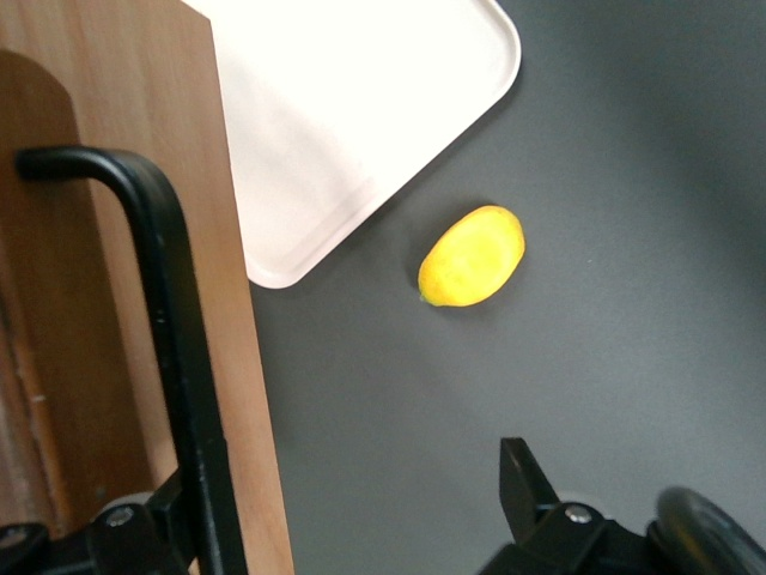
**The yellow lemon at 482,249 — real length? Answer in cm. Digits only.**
8.2

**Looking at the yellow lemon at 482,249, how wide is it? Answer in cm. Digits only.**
5.2

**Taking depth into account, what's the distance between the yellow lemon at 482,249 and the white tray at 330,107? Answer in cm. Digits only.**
15.6

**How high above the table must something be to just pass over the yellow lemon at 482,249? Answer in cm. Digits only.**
4.1

